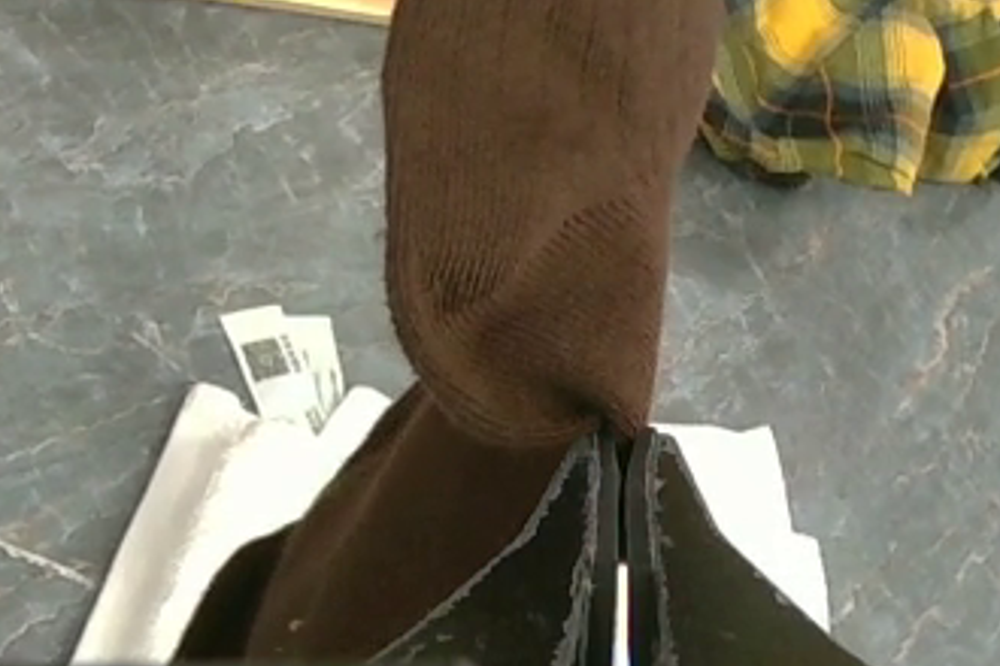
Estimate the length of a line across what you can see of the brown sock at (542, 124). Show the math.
True span ≈ 3.8 cm
Opposite edges: (386, 88), (679, 156)
Span in pixels = √((679 − 386)² + (156 − 88)²) = 301 px
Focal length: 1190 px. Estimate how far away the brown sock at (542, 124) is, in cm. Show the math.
Distance = focal length × true span / span in pixels = 1190 × 3.8 / 301 = 15.0 cm
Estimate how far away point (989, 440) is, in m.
0.727
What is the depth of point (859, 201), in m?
0.738
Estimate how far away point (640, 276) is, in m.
0.149
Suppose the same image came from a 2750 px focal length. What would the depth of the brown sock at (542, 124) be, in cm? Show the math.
Distance = focal length × true span / span in pixels = 2750 × 3.8 / 301 = 34.7 cm
